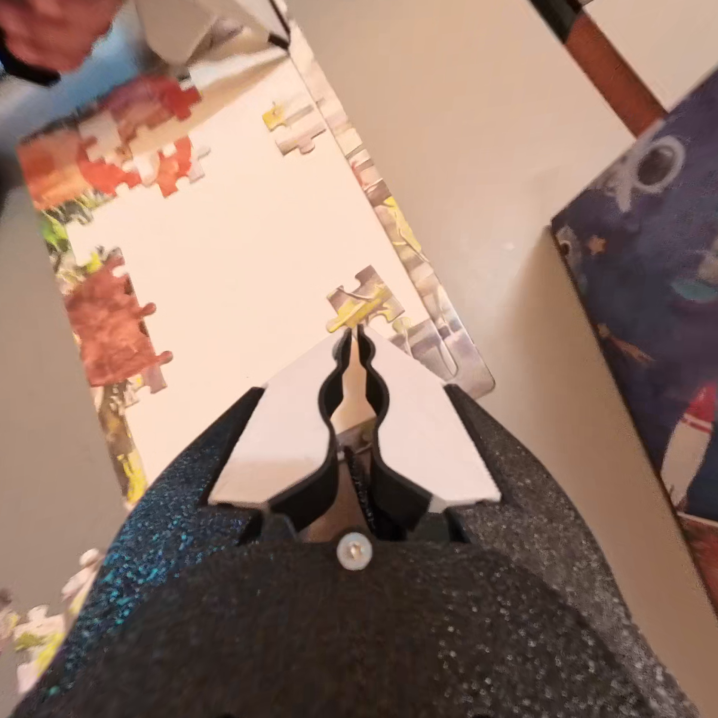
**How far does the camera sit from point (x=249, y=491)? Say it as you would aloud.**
seven centimetres

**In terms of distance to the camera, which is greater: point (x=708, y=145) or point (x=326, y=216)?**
point (x=326, y=216)

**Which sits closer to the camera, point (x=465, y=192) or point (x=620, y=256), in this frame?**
point (x=620, y=256)

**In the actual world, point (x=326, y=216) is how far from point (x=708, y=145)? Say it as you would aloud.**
sixteen centimetres

